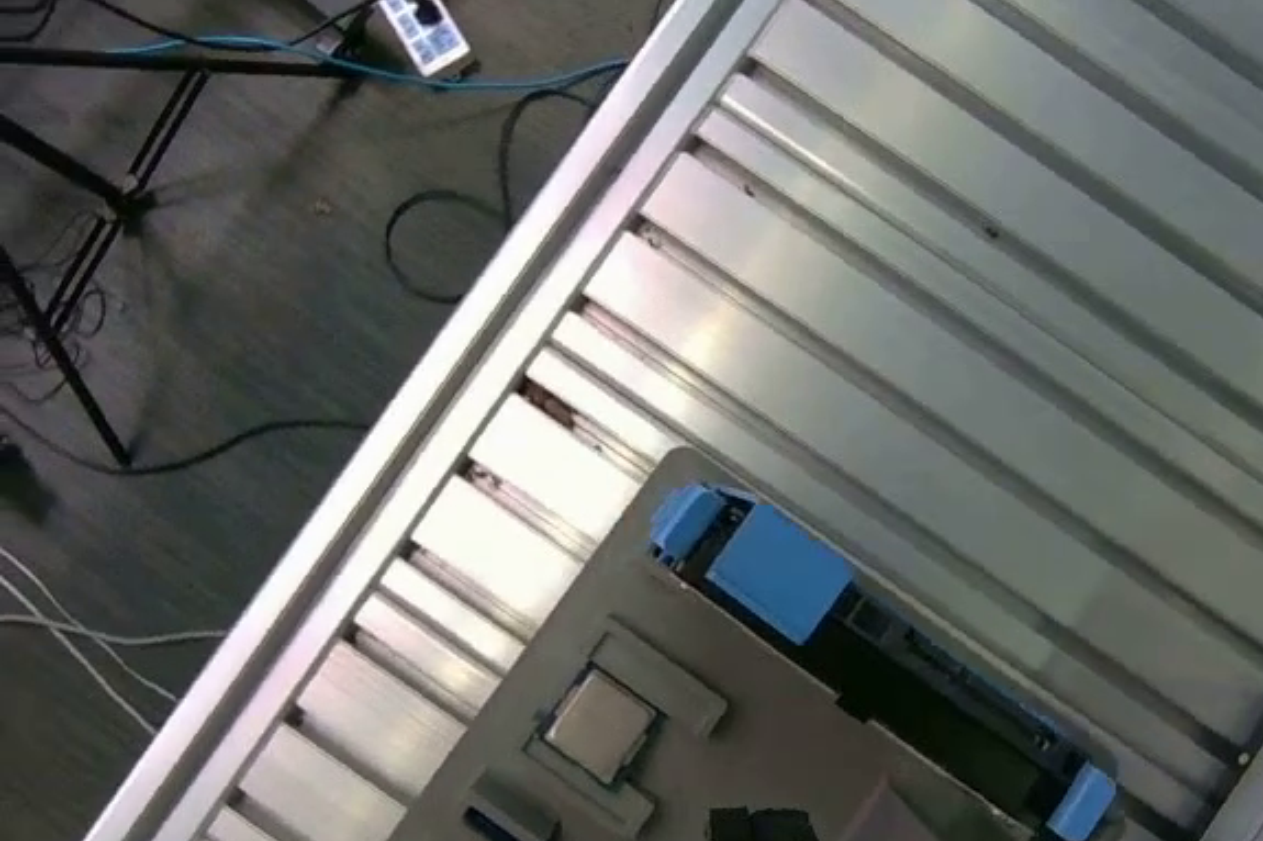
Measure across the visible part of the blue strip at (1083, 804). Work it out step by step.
Physical size ≈ 1.6 cm
Edges: (1063, 837), (1103, 774)
Apparent size = √((1103 - 1063)² + (837 - 774)²) = 75 px
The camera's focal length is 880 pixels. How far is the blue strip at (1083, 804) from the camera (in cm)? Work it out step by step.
Distance = focal length · physical size / apparent size = 880 · 1.6 / 75 = 18.8 cm
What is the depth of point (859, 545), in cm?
35.0
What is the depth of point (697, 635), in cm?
33.6
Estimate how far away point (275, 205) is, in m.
1.19
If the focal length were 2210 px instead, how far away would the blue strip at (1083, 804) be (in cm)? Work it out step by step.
Distance = focal length · physical size / apparent size = 2210 · 1.6 / 75 = 47.1 cm
